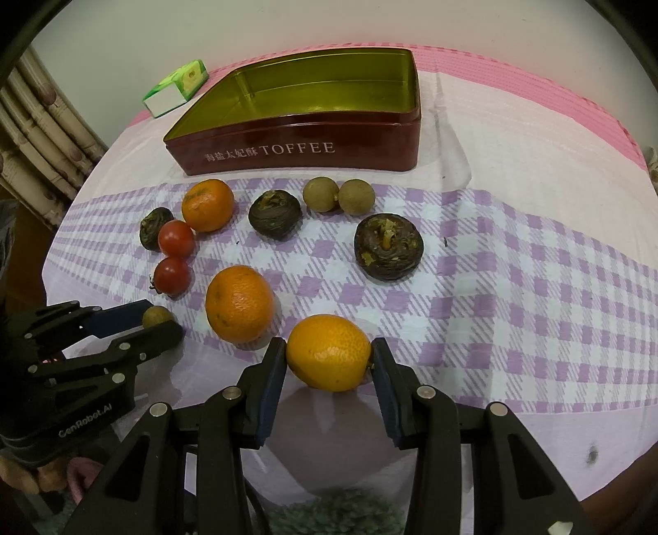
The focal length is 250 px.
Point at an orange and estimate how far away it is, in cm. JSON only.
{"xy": [327, 352], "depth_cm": 10.0}
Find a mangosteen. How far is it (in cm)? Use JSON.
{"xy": [389, 246], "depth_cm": 12.5}
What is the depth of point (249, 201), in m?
0.186
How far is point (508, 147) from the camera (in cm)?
16.6
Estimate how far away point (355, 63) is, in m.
0.219
